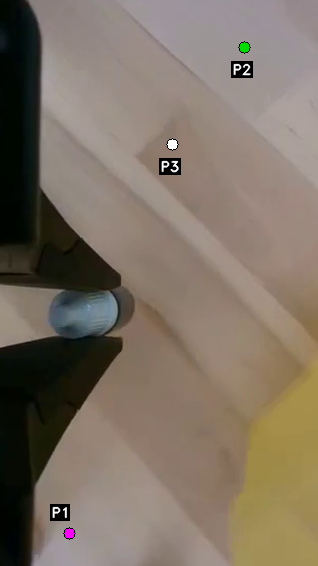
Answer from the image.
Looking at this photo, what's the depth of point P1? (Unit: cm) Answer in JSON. {"answer_cm": 16.2}
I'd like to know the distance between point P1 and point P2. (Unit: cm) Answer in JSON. {"answer_cm": 24.1}
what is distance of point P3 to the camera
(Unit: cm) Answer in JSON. {"answer_cm": 15.2}
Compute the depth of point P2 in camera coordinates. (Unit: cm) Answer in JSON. {"answer_cm": 14.7}
